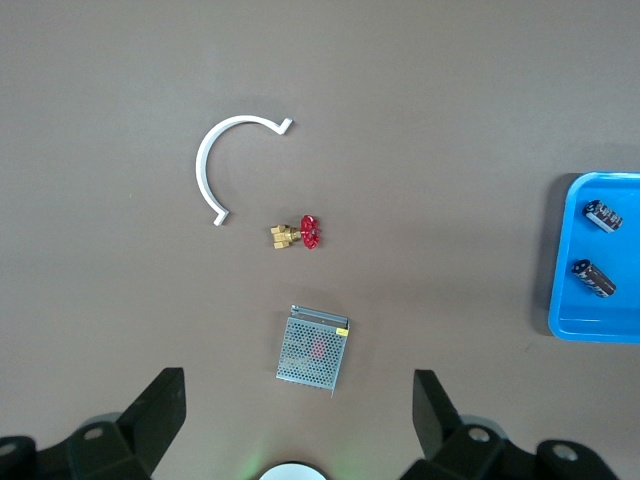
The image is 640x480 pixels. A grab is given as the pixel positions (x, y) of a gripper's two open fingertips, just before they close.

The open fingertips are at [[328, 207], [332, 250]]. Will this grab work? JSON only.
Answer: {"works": false, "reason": "misses"}

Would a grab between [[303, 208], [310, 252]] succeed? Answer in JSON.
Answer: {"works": true}

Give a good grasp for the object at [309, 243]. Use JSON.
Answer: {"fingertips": [[296, 232], [323, 228]]}

